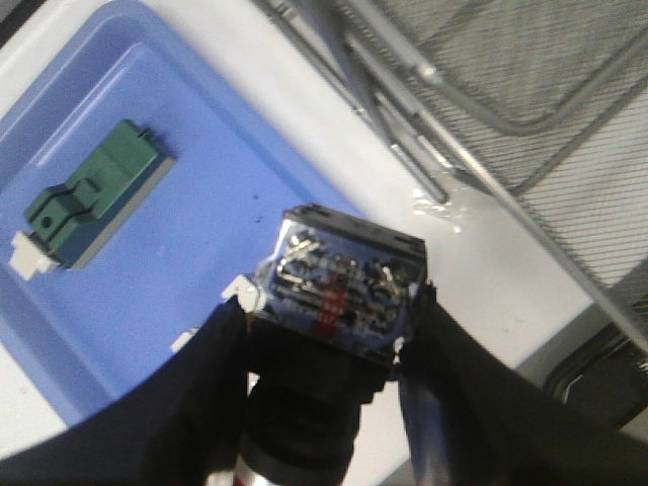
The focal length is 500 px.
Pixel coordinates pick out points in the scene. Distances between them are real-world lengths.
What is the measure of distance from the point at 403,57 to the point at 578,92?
77 mm

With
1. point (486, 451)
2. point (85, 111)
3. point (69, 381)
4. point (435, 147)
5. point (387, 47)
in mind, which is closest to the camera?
point (486, 451)

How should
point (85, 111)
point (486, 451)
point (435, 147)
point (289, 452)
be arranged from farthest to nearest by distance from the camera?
point (85, 111) > point (435, 147) > point (289, 452) > point (486, 451)

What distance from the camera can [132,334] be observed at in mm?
401

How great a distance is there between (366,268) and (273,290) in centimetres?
2.1

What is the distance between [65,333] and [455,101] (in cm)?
36.9

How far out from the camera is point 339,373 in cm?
10.7

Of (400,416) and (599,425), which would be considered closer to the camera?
(599,425)

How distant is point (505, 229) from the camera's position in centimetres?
35.8

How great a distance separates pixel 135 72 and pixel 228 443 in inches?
15.09

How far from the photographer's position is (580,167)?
1.154 feet

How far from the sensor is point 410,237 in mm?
121

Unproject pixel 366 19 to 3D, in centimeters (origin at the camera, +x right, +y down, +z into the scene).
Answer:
(1.6, -7.7, 19.1)

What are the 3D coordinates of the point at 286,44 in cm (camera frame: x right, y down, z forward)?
(-3.1, -14.1, 39.9)

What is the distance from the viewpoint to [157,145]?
0.391m

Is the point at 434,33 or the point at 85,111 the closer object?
the point at 434,33

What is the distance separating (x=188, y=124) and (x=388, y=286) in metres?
0.334

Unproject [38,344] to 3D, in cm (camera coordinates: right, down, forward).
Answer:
(-22.6, 9.8, 39.6)

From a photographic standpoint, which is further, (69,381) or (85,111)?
(85,111)

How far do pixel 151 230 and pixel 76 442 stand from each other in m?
0.357

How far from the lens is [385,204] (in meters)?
0.375

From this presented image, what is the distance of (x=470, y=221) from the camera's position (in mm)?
363

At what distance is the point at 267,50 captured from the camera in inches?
15.80
